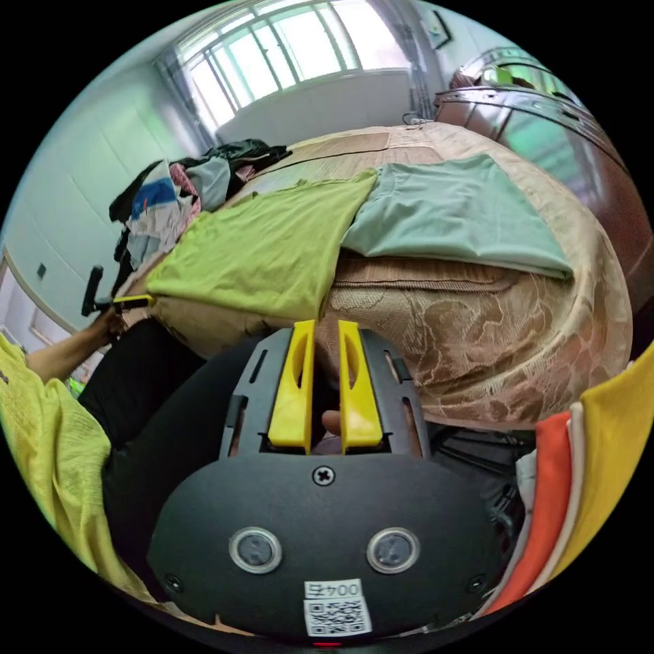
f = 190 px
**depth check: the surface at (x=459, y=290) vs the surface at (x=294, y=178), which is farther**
Of the surface at (x=459, y=290) and the surface at (x=294, y=178), the one with the larger depth is the surface at (x=294, y=178).

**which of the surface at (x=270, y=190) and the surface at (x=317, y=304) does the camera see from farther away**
Of the surface at (x=270, y=190) and the surface at (x=317, y=304), the camera is farther from the surface at (x=270, y=190).

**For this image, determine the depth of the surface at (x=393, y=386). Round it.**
The surface at (x=393, y=386) appears at a camera distance of 8 centimetres.

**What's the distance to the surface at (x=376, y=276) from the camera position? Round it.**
The camera's distance to the surface at (x=376, y=276) comes out to 21 centimetres.

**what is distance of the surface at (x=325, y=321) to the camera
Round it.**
As far as I can tell, the surface at (x=325, y=321) is 22 centimetres from the camera.

